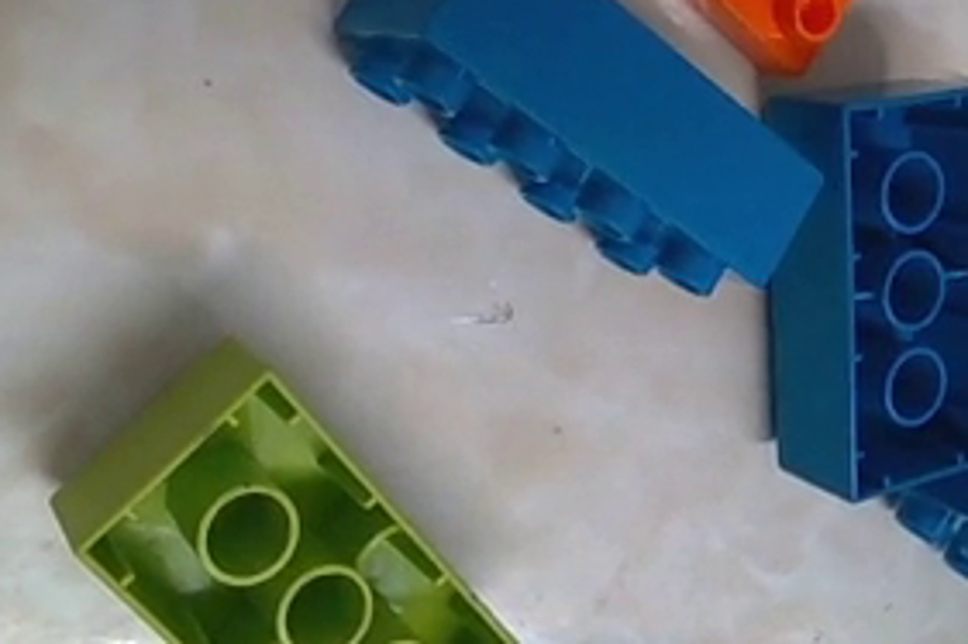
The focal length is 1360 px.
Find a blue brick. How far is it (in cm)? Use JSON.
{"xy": [573, 94], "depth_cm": 17.2}
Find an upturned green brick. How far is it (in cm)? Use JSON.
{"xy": [322, 594], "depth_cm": 18.0}
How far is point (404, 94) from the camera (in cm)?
18.3
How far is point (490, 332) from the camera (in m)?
0.207
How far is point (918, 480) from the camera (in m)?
0.218
